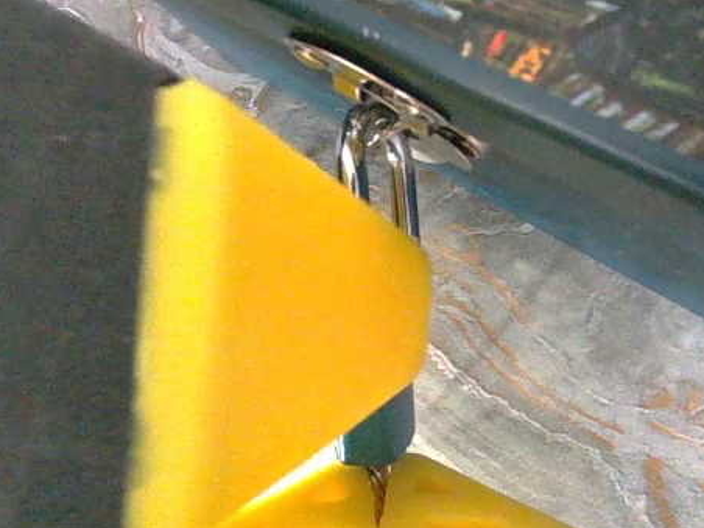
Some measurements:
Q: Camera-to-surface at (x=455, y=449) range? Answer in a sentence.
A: The surface at (x=455, y=449) lies at roughly 4.9 in from the camera.
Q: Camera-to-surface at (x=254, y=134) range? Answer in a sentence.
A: The surface at (x=254, y=134) lies at roughly 1.8 in from the camera.
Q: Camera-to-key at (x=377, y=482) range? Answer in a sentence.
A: The key at (x=377, y=482) lies at roughly 3.2 in from the camera.
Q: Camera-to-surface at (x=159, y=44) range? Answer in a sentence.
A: The surface at (x=159, y=44) lies at roughly 6.6 in from the camera.
